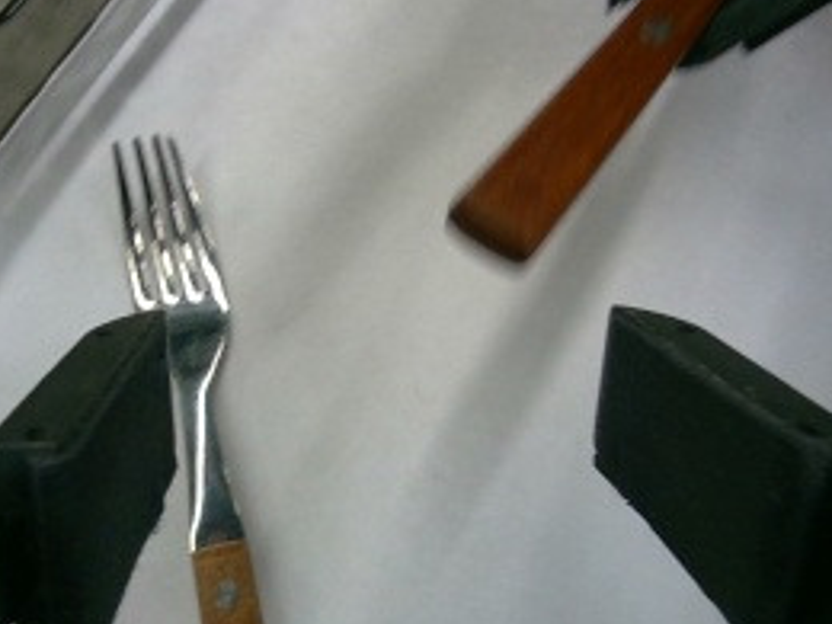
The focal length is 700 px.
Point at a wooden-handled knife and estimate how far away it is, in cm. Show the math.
Pixel: (510, 209)
Opposite edges: (595, 54), (648, 101)
Size in pixels = sqrt((648 - 595)**2 + (101 - 54)**2) = 71 px
Real size ~ 1.3 cm
Depth = focal length * real size / size in pixels = 700 * 1.3 / 71 = 12.8 cm
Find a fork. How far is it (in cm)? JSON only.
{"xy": [171, 241], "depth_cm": 19.3}
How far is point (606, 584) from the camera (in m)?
0.174
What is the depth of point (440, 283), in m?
0.194
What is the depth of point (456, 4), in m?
0.221
